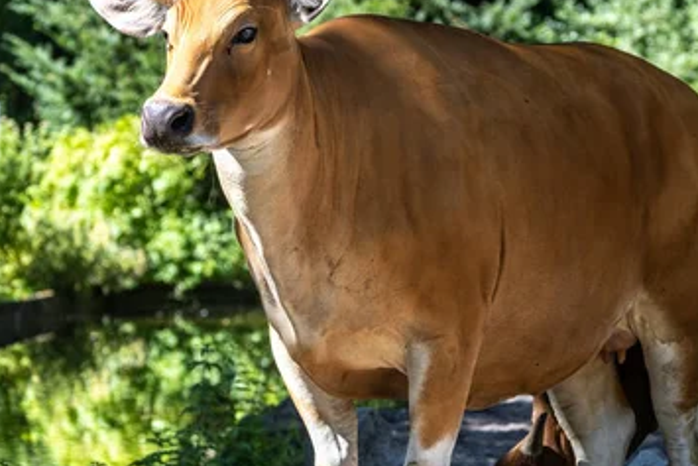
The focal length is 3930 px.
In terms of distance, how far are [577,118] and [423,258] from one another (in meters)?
1.67

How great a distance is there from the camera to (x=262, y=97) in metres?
11.3

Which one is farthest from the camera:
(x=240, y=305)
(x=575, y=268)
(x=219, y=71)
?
(x=240, y=305)

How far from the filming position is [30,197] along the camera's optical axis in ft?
157

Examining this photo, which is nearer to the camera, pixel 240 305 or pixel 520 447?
pixel 520 447

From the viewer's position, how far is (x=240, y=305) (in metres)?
46.4

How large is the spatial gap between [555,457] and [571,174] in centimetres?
132

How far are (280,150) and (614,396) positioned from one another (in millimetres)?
2950

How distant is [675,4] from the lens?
164 feet

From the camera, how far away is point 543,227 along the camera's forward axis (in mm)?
12834

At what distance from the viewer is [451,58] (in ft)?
42.6

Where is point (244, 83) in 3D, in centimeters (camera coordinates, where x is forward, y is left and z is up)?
(1120, 30, 42)

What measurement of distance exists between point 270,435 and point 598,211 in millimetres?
9790

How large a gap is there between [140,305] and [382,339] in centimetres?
3468

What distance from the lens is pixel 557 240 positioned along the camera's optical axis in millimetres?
12934

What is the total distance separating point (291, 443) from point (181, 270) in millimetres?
24878

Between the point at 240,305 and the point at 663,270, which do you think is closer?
the point at 663,270

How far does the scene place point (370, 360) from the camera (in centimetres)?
1215

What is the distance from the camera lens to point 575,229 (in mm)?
13043

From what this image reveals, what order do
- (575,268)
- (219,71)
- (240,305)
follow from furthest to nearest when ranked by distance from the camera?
(240,305)
(575,268)
(219,71)

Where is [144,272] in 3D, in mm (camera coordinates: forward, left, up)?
(46525, 2415, -465)

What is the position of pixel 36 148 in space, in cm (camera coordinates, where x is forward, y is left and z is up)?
(5010, 397, 107)
